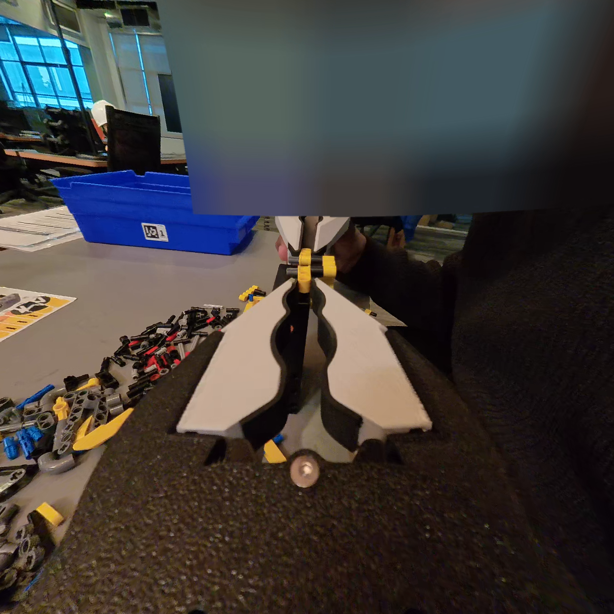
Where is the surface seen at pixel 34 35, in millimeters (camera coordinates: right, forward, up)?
(-4942, 4670, 4931)

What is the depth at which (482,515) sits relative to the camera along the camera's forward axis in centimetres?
4.6

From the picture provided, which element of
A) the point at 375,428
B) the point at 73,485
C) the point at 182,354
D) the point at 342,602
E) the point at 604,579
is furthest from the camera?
the point at 182,354

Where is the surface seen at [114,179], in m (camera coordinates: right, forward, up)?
(-0.394, 0.528, 0.261)

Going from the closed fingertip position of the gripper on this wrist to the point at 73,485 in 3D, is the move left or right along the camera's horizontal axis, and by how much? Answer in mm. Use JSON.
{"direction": "left", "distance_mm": 139}

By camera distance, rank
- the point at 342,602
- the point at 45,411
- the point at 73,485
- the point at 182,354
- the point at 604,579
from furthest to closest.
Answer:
the point at 182,354 → the point at 45,411 → the point at 73,485 → the point at 604,579 → the point at 342,602

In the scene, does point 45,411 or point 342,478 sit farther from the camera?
point 45,411

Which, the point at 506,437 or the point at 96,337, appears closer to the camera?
the point at 506,437

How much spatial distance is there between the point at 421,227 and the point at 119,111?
377.3 cm

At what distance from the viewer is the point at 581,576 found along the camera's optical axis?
0.131 metres

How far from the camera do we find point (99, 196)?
41.2cm

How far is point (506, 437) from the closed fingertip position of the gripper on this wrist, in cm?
18.0

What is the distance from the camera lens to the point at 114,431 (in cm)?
17.1

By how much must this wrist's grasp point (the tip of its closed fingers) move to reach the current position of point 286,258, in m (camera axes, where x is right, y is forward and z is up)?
(-0.021, 0.100, 0.033)

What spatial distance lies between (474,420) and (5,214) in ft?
13.919

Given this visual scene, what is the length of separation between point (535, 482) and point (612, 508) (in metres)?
0.036

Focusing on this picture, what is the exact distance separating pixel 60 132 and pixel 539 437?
286.3 centimetres

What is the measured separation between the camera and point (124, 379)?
0.720 ft

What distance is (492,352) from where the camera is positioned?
0.212 metres

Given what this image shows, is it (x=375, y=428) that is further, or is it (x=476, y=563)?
(x=375, y=428)

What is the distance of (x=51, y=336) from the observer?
255mm

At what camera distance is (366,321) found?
0.330 feet

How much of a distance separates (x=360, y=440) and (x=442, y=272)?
0.334m

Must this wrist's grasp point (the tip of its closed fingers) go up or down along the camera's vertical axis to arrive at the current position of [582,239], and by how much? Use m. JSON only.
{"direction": "up", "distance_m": 0.029}

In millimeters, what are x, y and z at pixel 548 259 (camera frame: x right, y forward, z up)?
(171, 182, 34)

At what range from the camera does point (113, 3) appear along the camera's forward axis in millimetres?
4698

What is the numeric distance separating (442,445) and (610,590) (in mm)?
164
